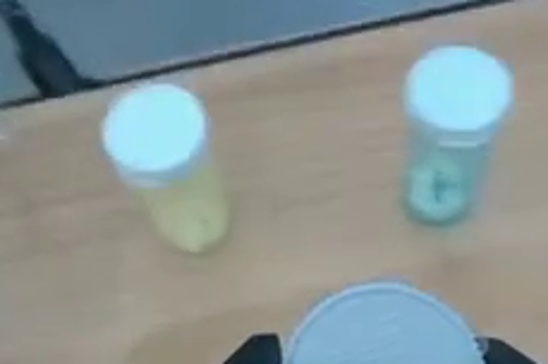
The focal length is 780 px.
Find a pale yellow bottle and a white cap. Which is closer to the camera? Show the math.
Pale yellow bottle: pixel (156, 120), depth ≈ 20.0 cm
White cap: pixel (381, 360), depth ≈ 10.0 cm
Depths: 10.0 < 20.0
Closer: white cap
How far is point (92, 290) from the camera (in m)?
0.248
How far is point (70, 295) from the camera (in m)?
0.248
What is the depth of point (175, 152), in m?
0.196
